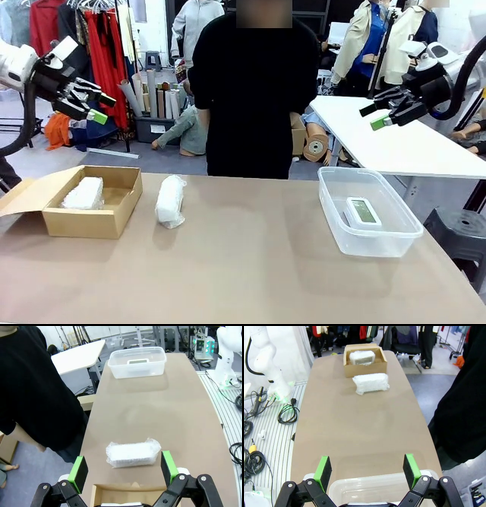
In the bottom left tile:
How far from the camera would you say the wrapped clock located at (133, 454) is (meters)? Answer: About 0.409 m
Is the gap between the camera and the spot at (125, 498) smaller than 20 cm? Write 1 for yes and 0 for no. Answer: 0
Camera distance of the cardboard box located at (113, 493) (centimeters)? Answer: About 41.2 cm
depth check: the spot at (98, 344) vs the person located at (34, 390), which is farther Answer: The spot at (98, 344)
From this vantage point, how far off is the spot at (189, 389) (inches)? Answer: About 25.0 in
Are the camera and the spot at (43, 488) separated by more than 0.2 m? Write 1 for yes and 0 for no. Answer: 0
